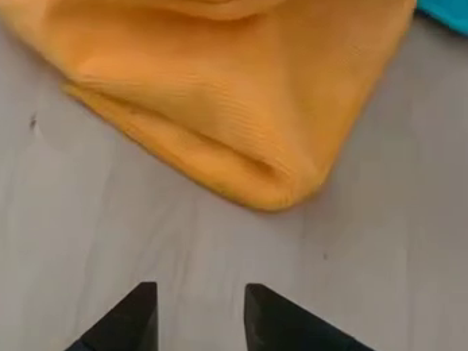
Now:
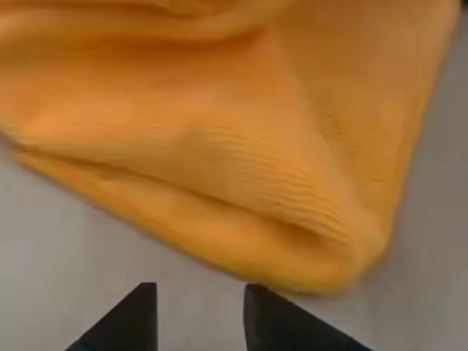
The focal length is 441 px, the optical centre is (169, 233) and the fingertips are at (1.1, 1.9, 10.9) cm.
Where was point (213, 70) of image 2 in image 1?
[220, 42]
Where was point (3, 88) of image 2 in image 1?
[61, 35]
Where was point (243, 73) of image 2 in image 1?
[241, 47]
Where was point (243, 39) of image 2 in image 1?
[245, 22]
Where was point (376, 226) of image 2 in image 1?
[318, 170]
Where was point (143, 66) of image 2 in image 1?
[167, 31]
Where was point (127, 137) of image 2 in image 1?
[151, 85]
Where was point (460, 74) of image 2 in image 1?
[401, 71]
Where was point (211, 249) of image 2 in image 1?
[200, 171]
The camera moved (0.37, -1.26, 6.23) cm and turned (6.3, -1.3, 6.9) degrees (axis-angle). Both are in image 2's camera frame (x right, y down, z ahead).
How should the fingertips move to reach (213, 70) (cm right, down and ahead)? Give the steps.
In image 1: (220, 42)
Lens distortion: small
Without the rotation = (220, 42) rotated by (-6.3, 1.3, -6.9) degrees = (208, 92)
Shift in y = 92 - 70 = 22 px
Pixels from centre = 92 - 233 = -141 px
Depth = (focal length * move down - pixels from centre * move ahead) / shift = (441 * (-1.26) - (-141) * 6.23) / 22 = (-555.66 - (-878.43)) / 22 = 322.77 / 22 = 14.7 cm
Right of the camera = (x - centre x) * depth / focal length = (213 - 169) * 14.7 / 441 = 1.5 cm
Down from the camera = (y - centre y) * depth / focal length = (70 - 233) * 14.7 / 441 = -5.4 cm
From the fingertips = (right, down, depth) - fingertips = (1.5, -5.4, 14.7) - (1.1, 1.9, 10.9) = (0.4, -7.3, 3.8) cm
Between the fingers? no
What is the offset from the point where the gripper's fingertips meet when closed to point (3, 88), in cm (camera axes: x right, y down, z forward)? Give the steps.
In image 1: (61, 35)
Lens distortion: small
Without the rotation = (61, 35) rotated by (-6.3, 1.3, -6.9) degrees = (57, 104)
Shift in x = 57 - 3 = 54 px
Pixels from centre = 57 - 169 = -112 px
Depth = (focal length * move right - pixels from centre * move ahead) / shift = (441 * 0.37 - (-112) * 6.23) / 54 = (163.17 - (-697.76)) / 54 = 860.93 / 54 = 15.9 cm
Right of the camera = (x - centre x) * depth / focal length = (3 - 169) * 15.9 / 441 = -6.0 cm
Down from the camera = (y - centre y) * depth / focal length = (88 - 233) * 15.9 / 441 = -5.2 cm
From the fingertips = (right, down, depth) - fingertips = (-6.0, -5.2, 15.9) - (1.1, 1.9, 10.9) = (-7.1, -7.1, 5.0) cm
Between the fingers? no
